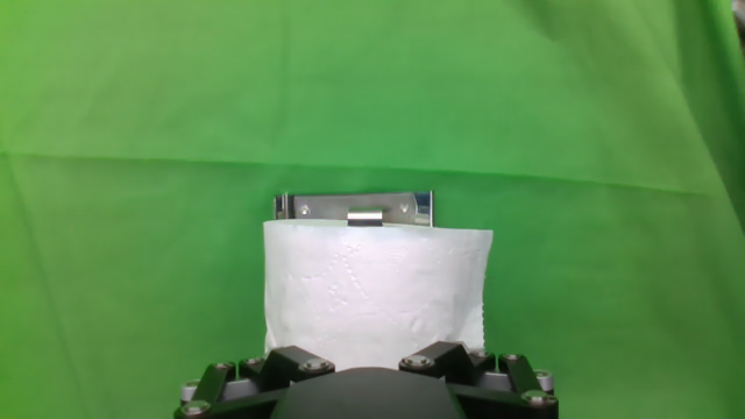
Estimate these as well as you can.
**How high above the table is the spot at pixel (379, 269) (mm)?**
Approx. 152 mm.

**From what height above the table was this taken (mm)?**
Approx. 340 mm.

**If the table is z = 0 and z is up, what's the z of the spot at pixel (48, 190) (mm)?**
Approx. 0 mm.

